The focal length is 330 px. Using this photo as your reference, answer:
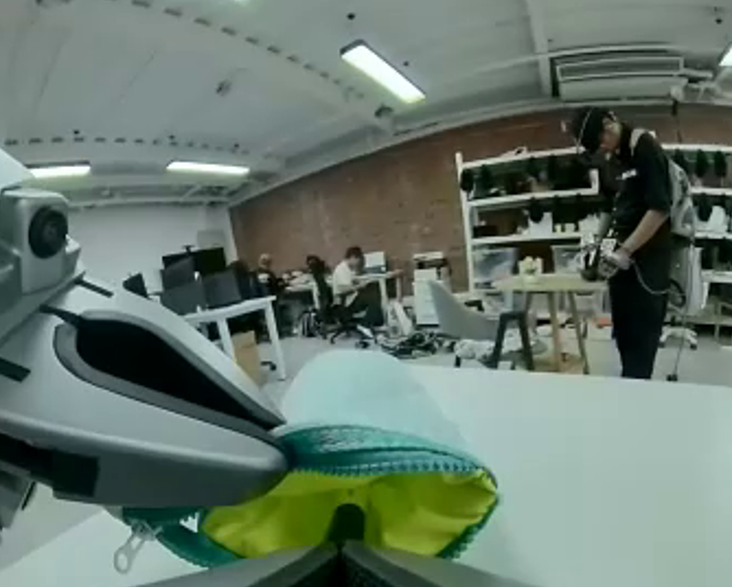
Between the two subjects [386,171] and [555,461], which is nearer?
[555,461]

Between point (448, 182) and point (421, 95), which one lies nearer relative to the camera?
point (421, 95)

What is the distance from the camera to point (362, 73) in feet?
10.916

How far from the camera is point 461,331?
1.525 m

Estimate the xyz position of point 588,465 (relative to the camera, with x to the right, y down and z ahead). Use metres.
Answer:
(0.152, 0.105, 0.180)

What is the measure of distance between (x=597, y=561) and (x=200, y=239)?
6410 mm

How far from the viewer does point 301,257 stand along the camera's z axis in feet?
18.264

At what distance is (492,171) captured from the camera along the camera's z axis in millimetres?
3623

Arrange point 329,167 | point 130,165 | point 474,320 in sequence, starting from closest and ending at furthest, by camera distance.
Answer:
1. point 474,320
2. point 130,165
3. point 329,167

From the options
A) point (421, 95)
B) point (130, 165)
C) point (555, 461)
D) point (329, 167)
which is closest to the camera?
point (555, 461)

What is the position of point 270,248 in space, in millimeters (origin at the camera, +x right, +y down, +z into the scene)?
(-1665, -833, 5856)

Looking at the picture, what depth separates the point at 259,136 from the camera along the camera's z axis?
4440 mm

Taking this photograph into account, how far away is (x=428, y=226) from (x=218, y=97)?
293.8 centimetres

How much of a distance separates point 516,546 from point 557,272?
3777 mm

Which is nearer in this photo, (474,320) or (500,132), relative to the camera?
(474,320)

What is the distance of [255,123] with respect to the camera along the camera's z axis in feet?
13.206

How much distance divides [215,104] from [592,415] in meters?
4.130

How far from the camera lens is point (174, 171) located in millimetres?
4481

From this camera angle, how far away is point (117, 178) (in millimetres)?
3817

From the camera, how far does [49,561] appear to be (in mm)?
112

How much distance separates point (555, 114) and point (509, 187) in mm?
1210

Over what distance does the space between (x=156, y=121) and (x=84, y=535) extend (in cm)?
423.3

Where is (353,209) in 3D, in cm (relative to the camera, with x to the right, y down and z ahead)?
(-17.1, -127.1, 509.0)
